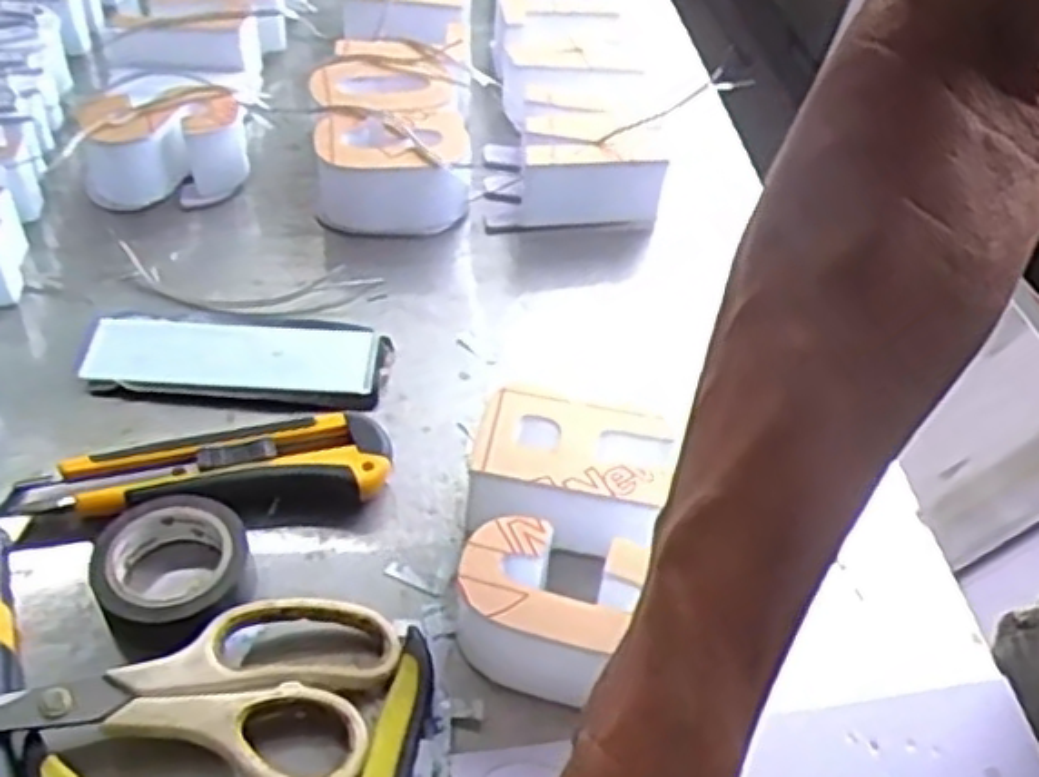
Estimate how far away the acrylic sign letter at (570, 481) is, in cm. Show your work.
Endpoints: (470, 453), (668, 491)
Actual span ≈ 8.6 cm
Span in pixels = √((668 − 470)² + (491 − 453)²) = 202 px
Focal length ≈ 1060 px
Depth = focal length × actual span / span in pixels = 1060 × 8.6 / 202 = 45.1 cm
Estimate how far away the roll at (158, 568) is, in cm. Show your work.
Endpoints: (167, 495), (167, 653)
Actual span ≈ 6.3 cm
Span in pixels = 653 − 495 = 158 px
Depth = focal length × actual span / span in pixels = 1060 × 6.3 / 158 = 42.3 cm
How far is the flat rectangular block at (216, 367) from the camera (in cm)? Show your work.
Endpoints: (85, 349), (389, 369)
Actual span ≈ 14.8 cm
Span in pixels = √((389 − 85)² + (369 − 349)²) = 305 px
Depth = focal length × actual span / span in pixels = 1060 × 14.8 / 305 = 51.4 cm
